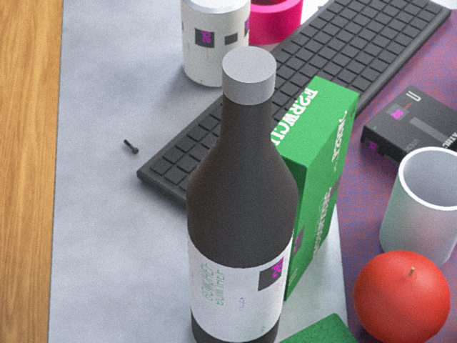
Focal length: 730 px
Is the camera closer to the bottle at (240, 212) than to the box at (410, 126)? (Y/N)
Y
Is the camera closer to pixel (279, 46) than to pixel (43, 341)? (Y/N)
Y
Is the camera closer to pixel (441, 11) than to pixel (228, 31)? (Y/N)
N
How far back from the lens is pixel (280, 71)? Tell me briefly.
From the lens, pixel (280, 71) is about 81.2cm away.
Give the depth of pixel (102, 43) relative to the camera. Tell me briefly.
The range from the camera to pixel (102, 43) is 86.4cm.
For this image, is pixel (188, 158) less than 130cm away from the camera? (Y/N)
Y
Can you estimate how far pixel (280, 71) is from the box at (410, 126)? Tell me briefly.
The box at (410, 126) and pixel (280, 71) are 15.9cm apart.
